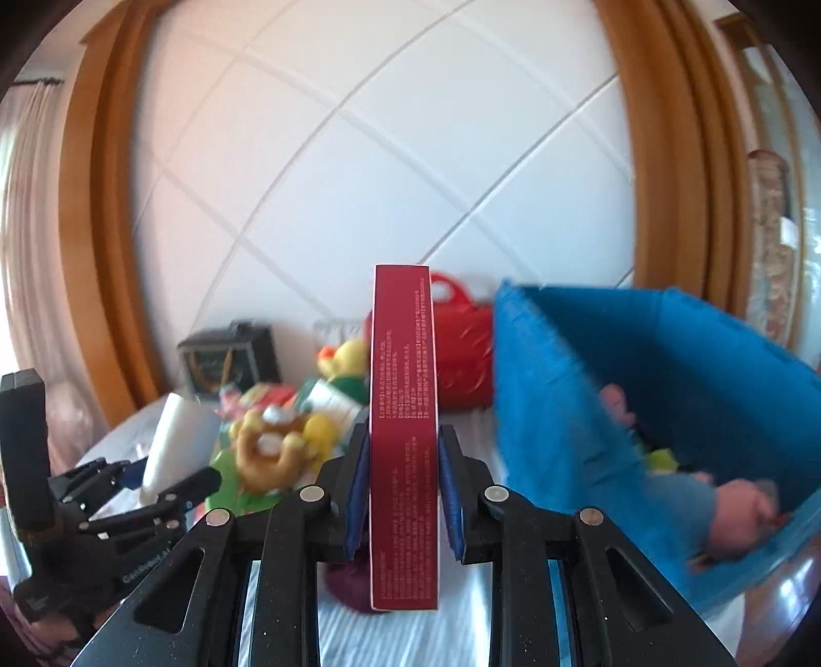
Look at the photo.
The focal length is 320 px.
the red case at (403, 359) width, estimated: 24 mm
the big blue crate distance from lens: 172 mm
